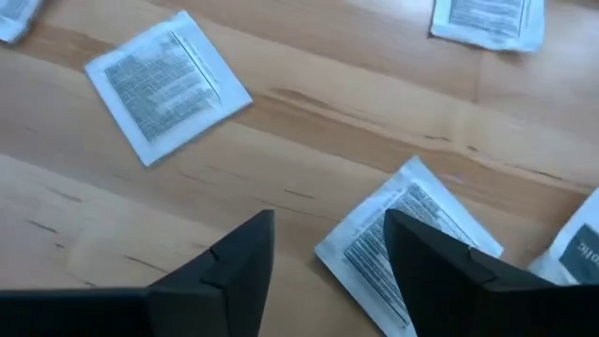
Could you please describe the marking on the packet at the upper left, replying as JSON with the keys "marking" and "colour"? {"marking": "block of small printed text", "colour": "dark grey"}
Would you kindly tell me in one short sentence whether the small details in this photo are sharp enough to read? No, the image is a little blurry and the small details can't be read.
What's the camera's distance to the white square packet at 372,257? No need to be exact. 111 millimetres
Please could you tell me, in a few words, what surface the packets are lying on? On a wooden surface
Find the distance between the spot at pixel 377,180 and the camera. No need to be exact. 119 millimetres
